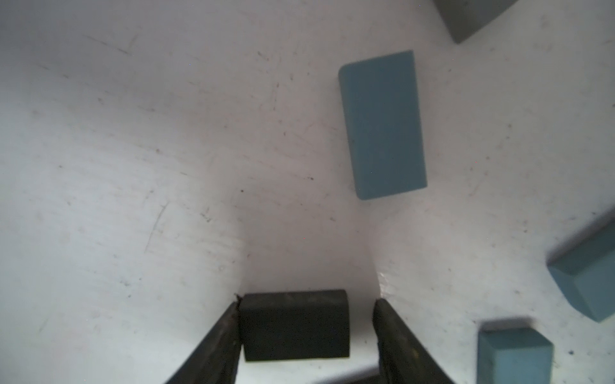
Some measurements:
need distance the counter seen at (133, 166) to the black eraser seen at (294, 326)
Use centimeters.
Approximately 8.8 cm.
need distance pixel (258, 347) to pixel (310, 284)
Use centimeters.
Approximately 3.1 cm.
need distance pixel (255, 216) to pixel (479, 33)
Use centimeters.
Approximately 10.4 cm.
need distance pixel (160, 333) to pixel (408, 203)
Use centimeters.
Approximately 12.3 cm.
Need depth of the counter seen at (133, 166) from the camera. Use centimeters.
Approximately 8.6 cm.
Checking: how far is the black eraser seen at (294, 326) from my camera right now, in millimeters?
Approximately 87 mm.
